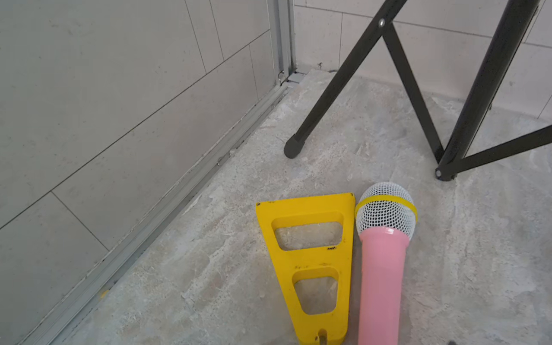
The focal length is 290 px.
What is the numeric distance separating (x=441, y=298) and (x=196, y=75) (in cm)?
34.0

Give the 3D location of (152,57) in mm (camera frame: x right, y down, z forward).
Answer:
(-118, -105, 317)

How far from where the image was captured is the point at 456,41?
36.6cm

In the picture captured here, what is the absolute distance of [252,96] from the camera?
18.26 inches

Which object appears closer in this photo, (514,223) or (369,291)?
(369,291)

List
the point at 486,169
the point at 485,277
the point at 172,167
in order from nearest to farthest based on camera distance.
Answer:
the point at 485,277 < the point at 486,169 < the point at 172,167

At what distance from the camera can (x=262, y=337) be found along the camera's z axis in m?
0.21

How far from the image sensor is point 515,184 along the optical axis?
0.27 m

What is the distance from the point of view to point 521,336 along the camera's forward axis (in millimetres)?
178

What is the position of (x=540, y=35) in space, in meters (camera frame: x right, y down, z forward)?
(0.322, -0.156, 0.318)

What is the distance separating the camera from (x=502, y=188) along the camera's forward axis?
269 millimetres

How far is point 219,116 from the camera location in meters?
0.42

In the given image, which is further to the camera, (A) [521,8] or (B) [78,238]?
(B) [78,238]

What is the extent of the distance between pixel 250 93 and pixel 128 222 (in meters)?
0.23

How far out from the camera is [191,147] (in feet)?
1.27

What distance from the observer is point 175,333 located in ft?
0.72

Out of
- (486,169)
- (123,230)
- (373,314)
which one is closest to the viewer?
(373,314)

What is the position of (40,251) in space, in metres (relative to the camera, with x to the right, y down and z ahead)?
(-0.194, 0.063, 0.272)

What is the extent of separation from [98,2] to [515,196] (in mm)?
410

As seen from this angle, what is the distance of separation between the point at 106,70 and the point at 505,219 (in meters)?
0.38

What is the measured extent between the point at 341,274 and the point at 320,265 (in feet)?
0.06

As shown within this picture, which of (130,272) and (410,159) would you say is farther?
(410,159)

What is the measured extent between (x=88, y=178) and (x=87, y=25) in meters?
0.12
